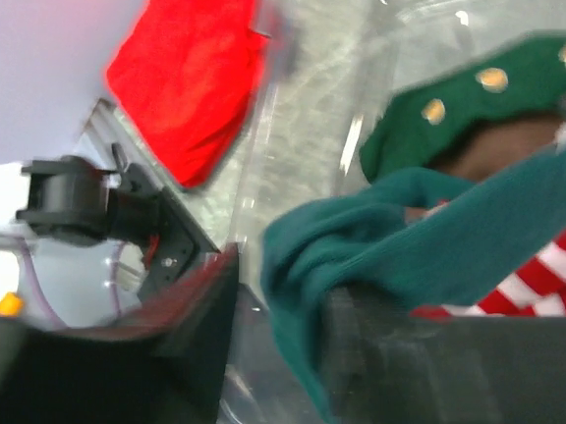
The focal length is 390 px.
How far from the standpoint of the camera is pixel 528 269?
0.20 m

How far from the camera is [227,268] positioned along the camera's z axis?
0.400ft

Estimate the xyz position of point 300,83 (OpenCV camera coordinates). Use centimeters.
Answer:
(1.8, -13.4, 40.1)

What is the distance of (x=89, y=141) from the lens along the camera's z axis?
0.67m

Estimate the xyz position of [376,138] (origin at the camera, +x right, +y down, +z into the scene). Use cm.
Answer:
(7.6, -5.9, 30.9)

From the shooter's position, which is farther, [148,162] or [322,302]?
[148,162]

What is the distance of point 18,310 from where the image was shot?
0.70 meters

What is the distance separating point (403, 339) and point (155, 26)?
1.894 ft

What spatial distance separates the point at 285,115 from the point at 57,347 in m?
0.38

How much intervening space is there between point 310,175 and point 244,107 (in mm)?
111

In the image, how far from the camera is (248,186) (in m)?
0.42

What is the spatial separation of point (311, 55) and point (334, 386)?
368 millimetres

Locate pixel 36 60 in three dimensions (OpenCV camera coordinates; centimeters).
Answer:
(-37.2, -22.9, 58.2)

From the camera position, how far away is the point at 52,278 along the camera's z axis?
0.65 metres

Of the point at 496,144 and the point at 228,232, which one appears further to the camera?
the point at 228,232

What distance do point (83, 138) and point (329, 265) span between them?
693 mm

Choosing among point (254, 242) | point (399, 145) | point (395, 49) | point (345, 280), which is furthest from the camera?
point (254, 242)

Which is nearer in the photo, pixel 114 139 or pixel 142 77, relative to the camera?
pixel 142 77

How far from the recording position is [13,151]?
641 millimetres

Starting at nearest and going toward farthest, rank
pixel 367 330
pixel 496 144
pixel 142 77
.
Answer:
pixel 367 330 → pixel 496 144 → pixel 142 77

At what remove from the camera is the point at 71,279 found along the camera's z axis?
61.3 cm

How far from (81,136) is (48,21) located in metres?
0.19

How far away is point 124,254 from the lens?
0.54m
